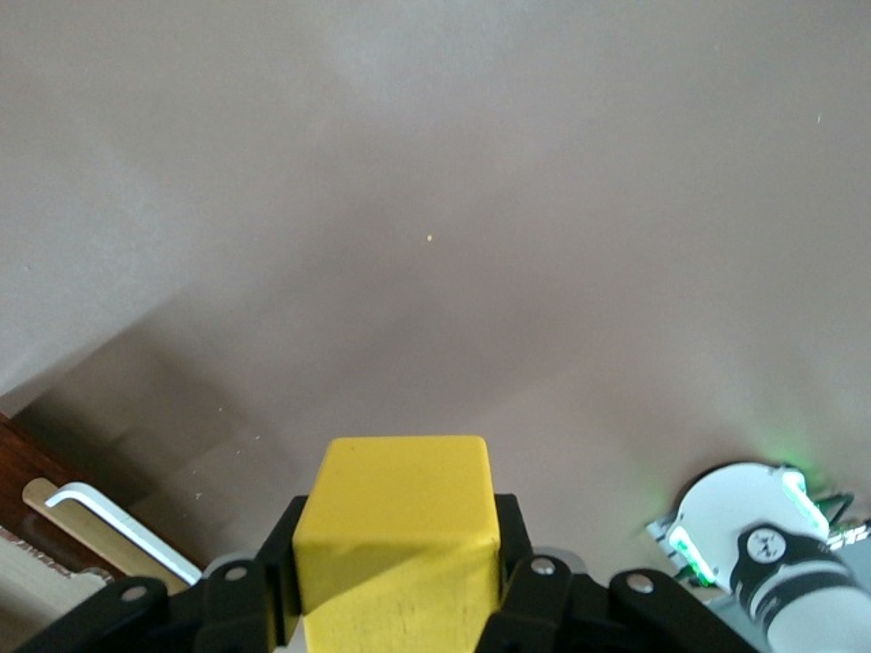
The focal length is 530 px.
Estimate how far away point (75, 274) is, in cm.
53.1
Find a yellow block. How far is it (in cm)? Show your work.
Pixel: (398, 531)
Edge pixels: (293, 544), (498, 544)
Span in the image = 498 - 293 = 205 px
True span ≈ 5.0 cm
Distance from the camera = focal length × true span / span in the image = 530 × 5.0 / 205 = 12.9 cm
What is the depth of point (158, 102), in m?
0.467
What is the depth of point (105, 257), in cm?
52.5
